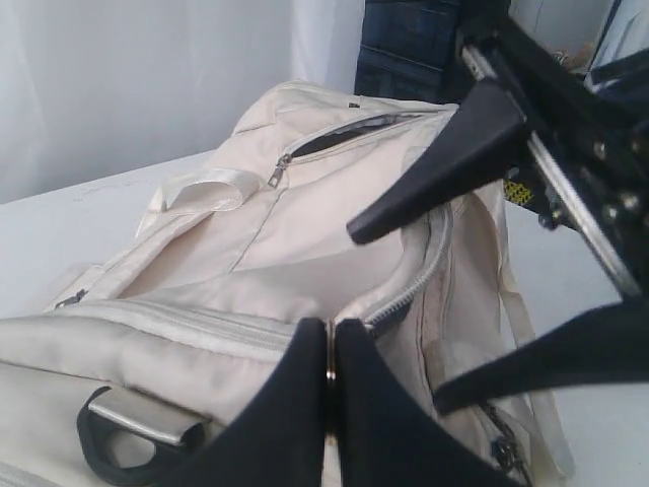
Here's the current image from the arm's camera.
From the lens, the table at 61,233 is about sixty centimetres away.
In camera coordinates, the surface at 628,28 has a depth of one hundred seventy-eight centimetres.
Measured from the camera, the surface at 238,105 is eighty-seven centimetres away.
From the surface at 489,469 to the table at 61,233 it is sixty-three centimetres.
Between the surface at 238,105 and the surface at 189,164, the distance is fifteen centimetres.
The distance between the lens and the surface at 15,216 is sixty-two centimetres.
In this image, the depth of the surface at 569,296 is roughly fifty-eight centimetres.
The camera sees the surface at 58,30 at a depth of sixty-four centimetres.
